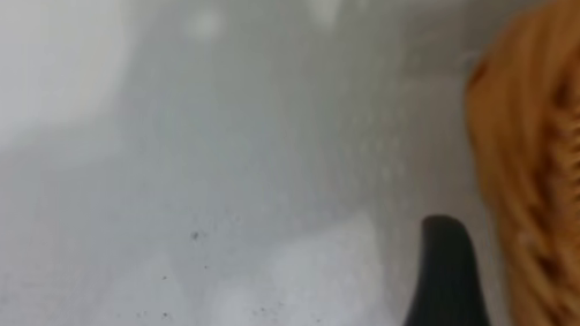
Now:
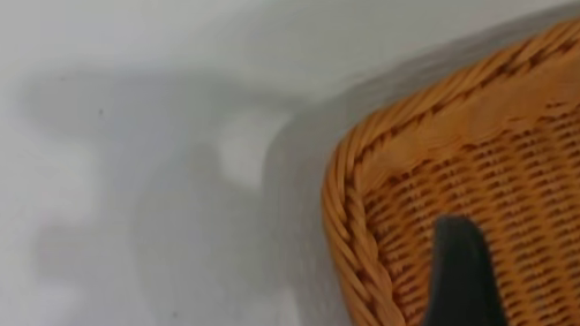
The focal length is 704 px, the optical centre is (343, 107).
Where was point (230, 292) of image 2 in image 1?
[281, 201]
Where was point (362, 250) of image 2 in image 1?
[561, 219]
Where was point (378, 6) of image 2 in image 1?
out of view
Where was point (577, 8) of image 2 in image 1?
out of view
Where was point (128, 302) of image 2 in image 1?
[128, 213]
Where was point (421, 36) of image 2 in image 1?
out of view
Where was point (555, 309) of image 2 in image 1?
on the gripper
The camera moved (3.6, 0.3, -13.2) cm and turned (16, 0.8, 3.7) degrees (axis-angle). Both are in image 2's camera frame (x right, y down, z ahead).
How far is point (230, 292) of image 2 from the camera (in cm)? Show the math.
Match in image 1: (281, 201)
Lens distortion: small
Without the rotation = (281, 201) rotated by (-16, -0.8, -3.7) degrees = (279, 419)
Shift in y = 419 - 292 = 127 px
Pixels from centre = 419 - 107 = 312 px
Depth = (focal length * move down - pixels from centre * move ahead) / shift = (704 * 0.3 - 312 * (-13.2)) / 127 = (211.2 - (-4118.4)) / 127 = 4329.6 / 127 = 34.1 cm
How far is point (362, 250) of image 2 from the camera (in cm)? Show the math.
Match in image 1: (561, 219)
Lens distortion: small
Without the rotation = (561, 219) rotated by (-16, -0.8, -3.7) degrees = (583, 419)
Shift in x = 583 - 362 = 221 px
Pixels from centre = 583 - 343 = 240 px
Depth = (focal length * move right - pixels from centre * move ahead) / shift = (704 * 3.6 - 240 * (-13.2)) / 221 = (2534.4 - (-3168)) / 221 = 5702.4 / 221 = 25.8 cm
